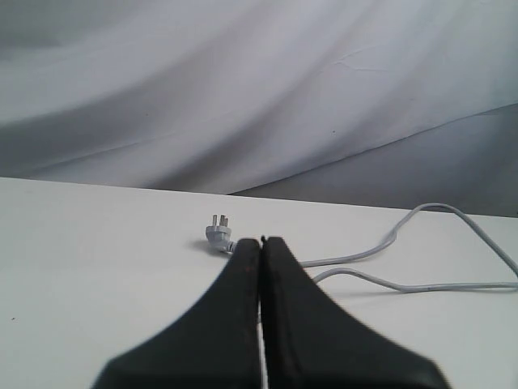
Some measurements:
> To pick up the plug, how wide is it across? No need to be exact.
Roughly 0.03 metres
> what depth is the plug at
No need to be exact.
Roughly 0.53 metres
